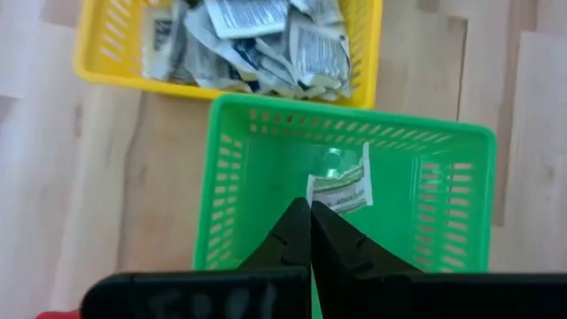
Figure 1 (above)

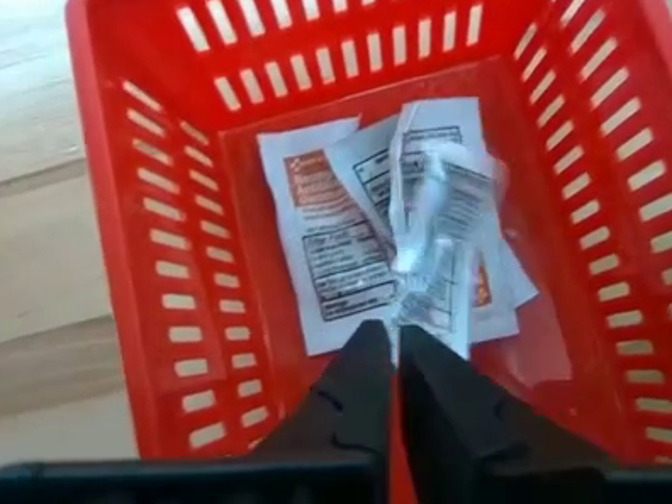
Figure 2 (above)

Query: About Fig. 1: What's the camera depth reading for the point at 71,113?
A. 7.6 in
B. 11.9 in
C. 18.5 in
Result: A. 7.6 in
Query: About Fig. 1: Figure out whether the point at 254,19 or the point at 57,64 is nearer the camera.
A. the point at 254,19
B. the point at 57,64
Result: A. the point at 254,19
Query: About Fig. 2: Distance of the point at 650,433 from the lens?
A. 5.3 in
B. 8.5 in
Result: A. 5.3 in
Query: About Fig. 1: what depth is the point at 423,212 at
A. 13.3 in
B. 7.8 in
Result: B. 7.8 in
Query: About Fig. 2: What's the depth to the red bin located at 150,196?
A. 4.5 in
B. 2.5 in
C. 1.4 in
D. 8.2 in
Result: A. 4.5 in
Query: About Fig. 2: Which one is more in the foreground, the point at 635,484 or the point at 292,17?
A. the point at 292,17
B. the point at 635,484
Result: B. the point at 635,484
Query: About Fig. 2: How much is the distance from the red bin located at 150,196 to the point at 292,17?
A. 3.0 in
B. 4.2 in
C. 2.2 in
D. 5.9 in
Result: C. 2.2 in
